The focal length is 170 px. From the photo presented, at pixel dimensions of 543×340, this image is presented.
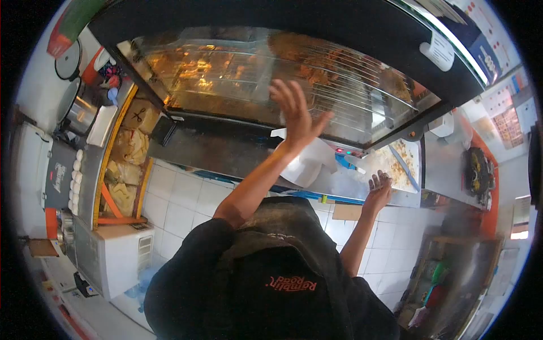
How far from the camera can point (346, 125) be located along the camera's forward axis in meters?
0.61

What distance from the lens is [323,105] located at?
637 millimetres

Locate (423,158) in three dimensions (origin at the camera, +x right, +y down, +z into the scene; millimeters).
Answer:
(916, -46, 794)

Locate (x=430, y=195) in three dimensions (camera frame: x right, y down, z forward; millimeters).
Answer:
(1916, 363, 1500)

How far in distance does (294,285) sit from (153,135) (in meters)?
0.96

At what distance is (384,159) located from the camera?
516 mm

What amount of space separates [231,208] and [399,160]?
33.28 inches

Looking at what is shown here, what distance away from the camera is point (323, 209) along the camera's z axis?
5.183ft

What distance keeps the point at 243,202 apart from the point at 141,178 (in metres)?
1.45

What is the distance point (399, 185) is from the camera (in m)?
0.73

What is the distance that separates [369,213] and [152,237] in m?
1.77

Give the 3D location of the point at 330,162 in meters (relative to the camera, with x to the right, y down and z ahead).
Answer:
(0.189, -0.010, 0.590)

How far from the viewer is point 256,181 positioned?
0.42 m

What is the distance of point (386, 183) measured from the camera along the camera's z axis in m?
0.45

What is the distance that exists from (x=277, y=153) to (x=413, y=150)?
868mm

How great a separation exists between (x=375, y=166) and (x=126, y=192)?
5.552ft

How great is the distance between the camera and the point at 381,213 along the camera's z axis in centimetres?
155.6

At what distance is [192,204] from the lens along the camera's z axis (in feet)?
4.77
